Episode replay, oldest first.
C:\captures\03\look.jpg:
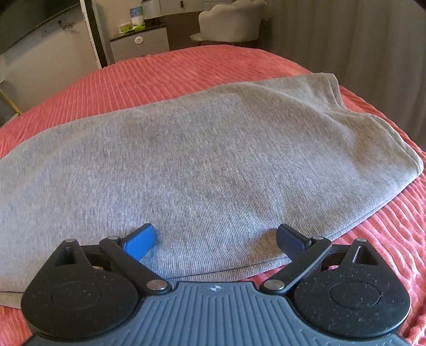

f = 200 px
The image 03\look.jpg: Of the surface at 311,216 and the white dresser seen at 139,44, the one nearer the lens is the surface at 311,216.
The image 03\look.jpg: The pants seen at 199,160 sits 7.1in from the camera.
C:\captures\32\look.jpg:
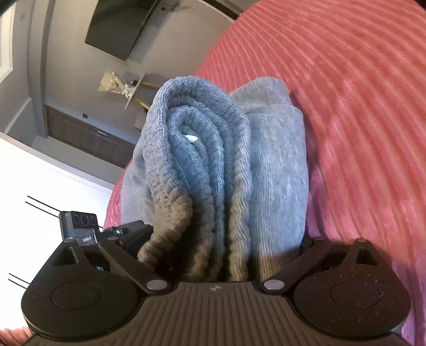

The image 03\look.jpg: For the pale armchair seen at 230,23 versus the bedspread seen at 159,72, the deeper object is the pale armchair.
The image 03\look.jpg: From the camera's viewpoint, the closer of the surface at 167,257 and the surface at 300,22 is the surface at 167,257.
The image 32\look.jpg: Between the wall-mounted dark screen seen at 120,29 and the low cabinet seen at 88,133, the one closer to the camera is the wall-mounted dark screen.
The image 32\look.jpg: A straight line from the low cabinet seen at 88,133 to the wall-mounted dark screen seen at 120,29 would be 69.6in long.
